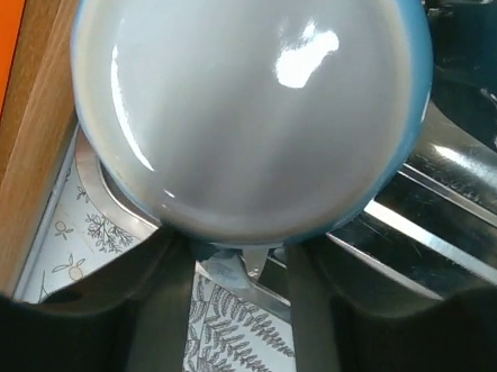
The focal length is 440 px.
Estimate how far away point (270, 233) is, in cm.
10.8
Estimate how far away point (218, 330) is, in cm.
22.4
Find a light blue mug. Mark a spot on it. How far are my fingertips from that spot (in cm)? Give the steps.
Where the fingertips would meet: at (241, 217), depth ~ 14.9 cm
Light blue mug: at (251, 53), depth ~ 9.6 cm
Ahead = object depth - fingertip depth = 9.6 - 14.9 = -5.3 cm
Right of the fingertips ~ 0.3 cm
Down from the fingertips ~ -4.2 cm
Distance = sqrt(ahead**2 + right**2 + down**2) = sqrt((-5.3)**2 + 0.3**2 + (-4.2)**2) = 6.8 cm
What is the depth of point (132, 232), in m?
0.208
